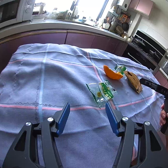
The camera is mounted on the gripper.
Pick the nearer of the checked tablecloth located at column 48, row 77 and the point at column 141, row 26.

checked tablecloth located at column 48, row 77

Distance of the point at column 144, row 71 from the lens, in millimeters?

475

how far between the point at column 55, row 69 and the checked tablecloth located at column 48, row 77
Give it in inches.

1.1

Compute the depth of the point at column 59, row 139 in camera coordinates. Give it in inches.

3.9

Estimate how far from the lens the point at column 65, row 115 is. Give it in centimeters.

9.5

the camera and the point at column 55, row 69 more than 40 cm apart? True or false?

False.

